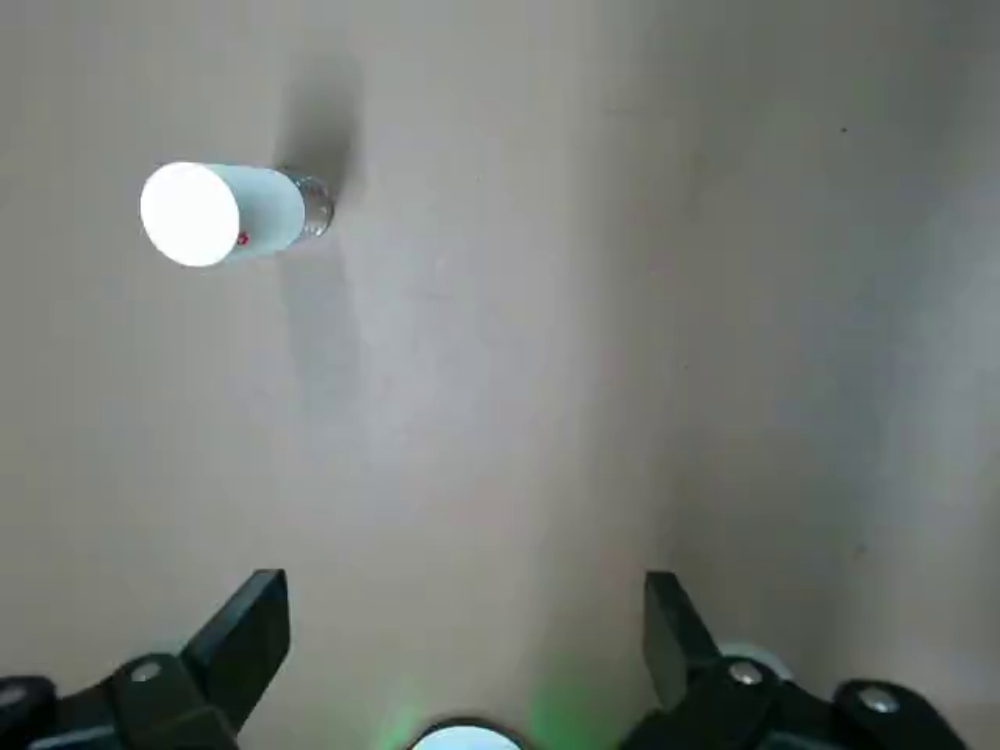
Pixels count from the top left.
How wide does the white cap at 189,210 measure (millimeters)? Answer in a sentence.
From the image, the width of the white cap at 189,210 is estimated at 58 millimetres.
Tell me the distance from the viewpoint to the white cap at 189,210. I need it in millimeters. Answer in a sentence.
The scene depth at the white cap at 189,210 is 353 millimetres.
